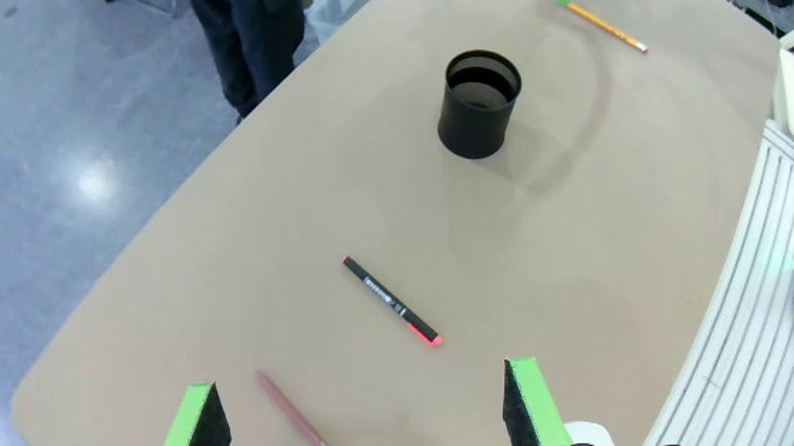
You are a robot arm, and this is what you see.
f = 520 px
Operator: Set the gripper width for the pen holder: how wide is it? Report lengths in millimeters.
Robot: Approximately 73 millimeters.
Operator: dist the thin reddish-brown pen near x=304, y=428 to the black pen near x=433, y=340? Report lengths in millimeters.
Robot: Approximately 157 millimeters.
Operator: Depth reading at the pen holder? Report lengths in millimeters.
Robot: Approximately 557 millimeters.
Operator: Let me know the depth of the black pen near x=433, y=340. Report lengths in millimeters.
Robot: Approximately 513 millimeters.
